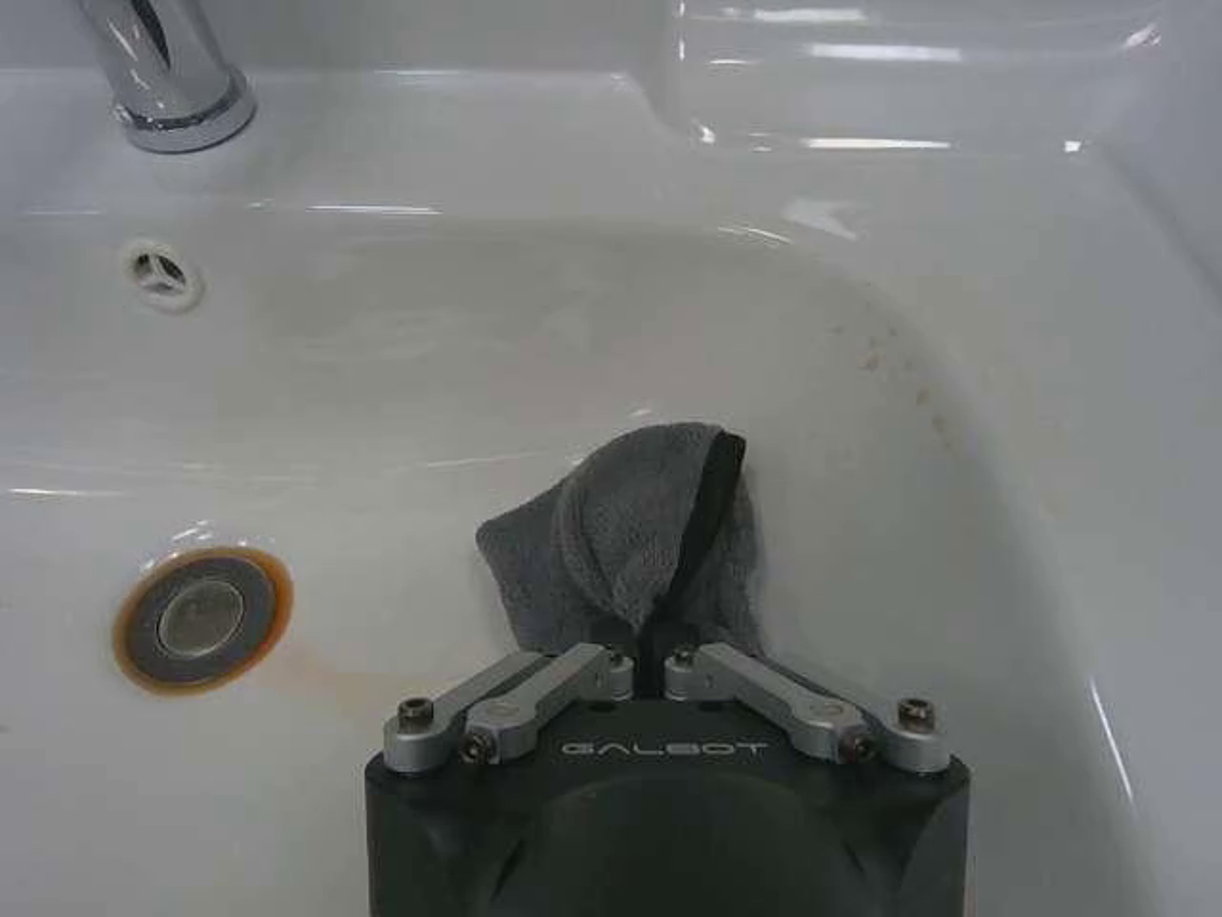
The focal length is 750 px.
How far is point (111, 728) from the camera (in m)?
0.271
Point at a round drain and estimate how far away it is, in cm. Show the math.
Pixel: (210, 610)
Edge pixels: (117, 625), (287, 614)
Size in pixels = √((287 − 117)² + (625 − 614)²) = 170 px
True size ≈ 6.8 cm
Depth = focal length × true size ÷ size in pixels = 750 × 6.8 ÷ 170 = 30.0 cm
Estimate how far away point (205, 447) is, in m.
0.315
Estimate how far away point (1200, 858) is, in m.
0.133
